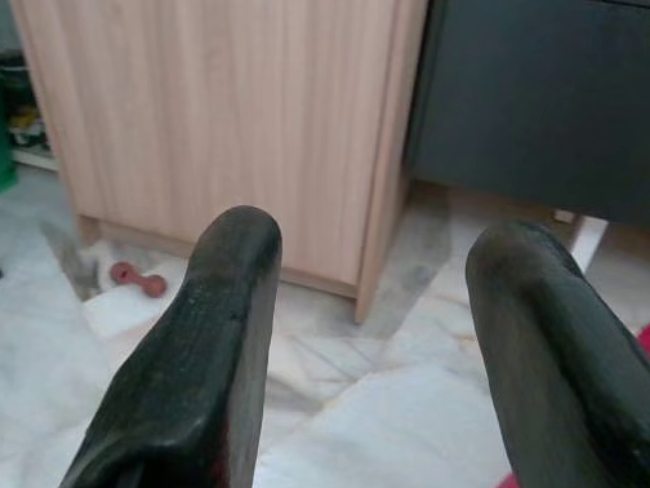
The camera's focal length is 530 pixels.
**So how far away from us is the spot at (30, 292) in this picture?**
Roughly 90.7 centimeters.

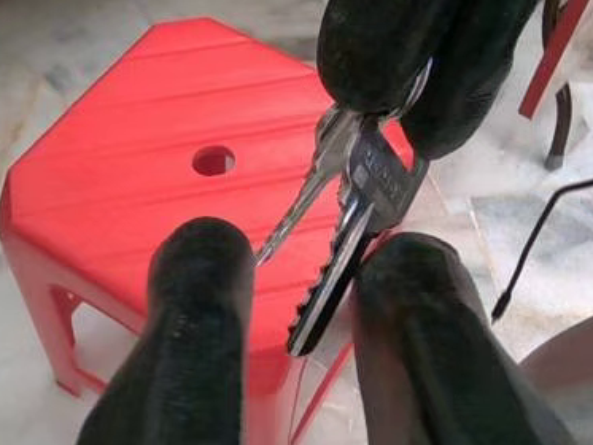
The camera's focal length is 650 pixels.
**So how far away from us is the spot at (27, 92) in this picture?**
Roughly 107.7 centimeters.

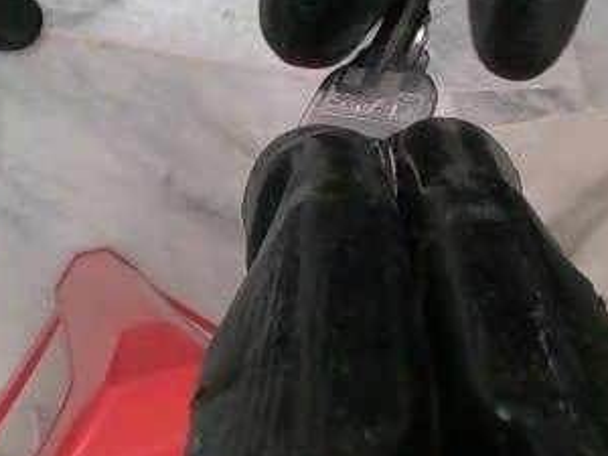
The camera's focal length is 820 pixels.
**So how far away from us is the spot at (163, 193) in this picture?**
Roughly 84.1 centimeters.

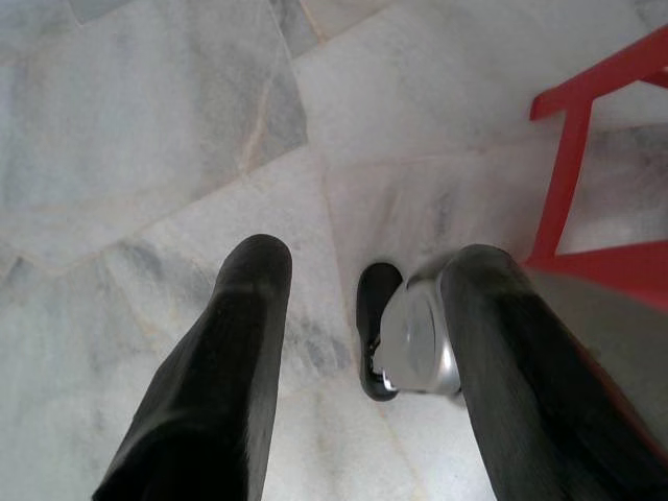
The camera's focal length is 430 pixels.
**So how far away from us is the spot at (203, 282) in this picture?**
Roughly 62.2 centimeters.

